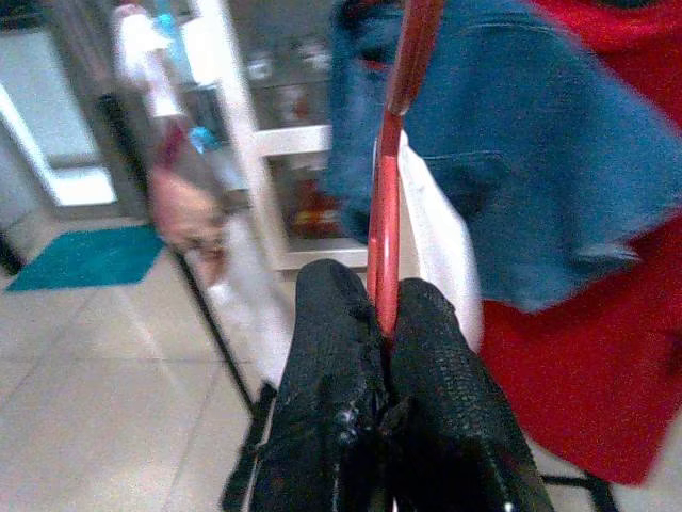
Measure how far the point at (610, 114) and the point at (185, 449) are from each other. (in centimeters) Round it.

94 centimeters

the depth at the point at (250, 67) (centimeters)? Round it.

94 centimeters

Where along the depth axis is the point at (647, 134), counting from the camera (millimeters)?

296 millimeters

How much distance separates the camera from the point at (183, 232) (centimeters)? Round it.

38 centimeters

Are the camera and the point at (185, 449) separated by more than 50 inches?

No

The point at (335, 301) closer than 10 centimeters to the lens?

Yes

